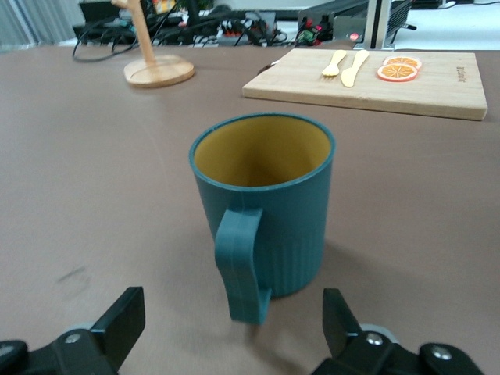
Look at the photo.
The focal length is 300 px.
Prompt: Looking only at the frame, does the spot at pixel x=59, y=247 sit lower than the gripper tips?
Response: No.

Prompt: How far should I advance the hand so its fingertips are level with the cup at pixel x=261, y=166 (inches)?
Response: Estimated 2.4 inches.

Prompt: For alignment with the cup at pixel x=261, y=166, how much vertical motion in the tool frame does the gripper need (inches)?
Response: Roughly 3.0 inches up.

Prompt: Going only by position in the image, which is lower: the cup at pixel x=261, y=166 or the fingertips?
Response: In the image, the fingertips appear lower than the cup at pixel x=261, y=166.

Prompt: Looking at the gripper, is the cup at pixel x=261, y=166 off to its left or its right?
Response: Pretty sure it's right.

